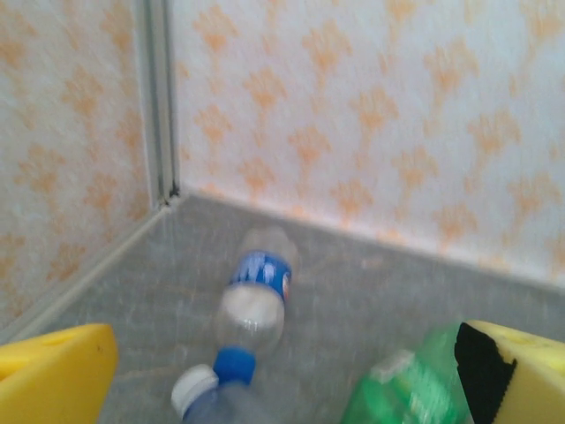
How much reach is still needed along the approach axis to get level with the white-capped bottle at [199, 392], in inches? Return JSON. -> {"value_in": 3.3}
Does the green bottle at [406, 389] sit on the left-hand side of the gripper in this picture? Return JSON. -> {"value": false}
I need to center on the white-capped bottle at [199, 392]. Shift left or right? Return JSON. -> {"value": "left"}
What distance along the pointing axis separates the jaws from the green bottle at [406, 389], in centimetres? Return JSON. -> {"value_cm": 8.7}
